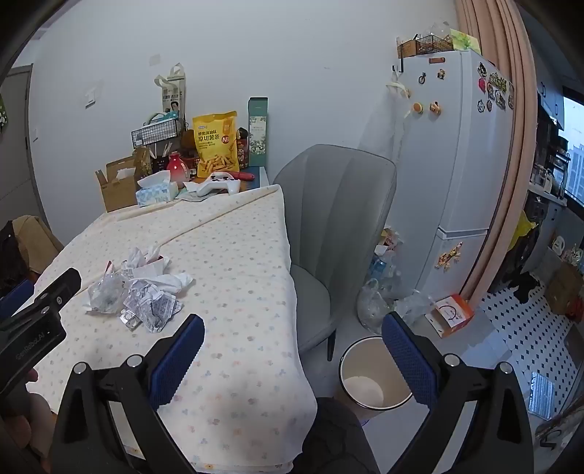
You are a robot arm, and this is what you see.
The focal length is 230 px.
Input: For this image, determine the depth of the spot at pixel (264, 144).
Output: 1006 millimeters
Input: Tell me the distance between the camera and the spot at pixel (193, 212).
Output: 555 millimeters
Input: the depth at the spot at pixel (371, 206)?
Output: 547 millimeters
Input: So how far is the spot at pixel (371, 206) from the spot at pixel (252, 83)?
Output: 886 millimeters
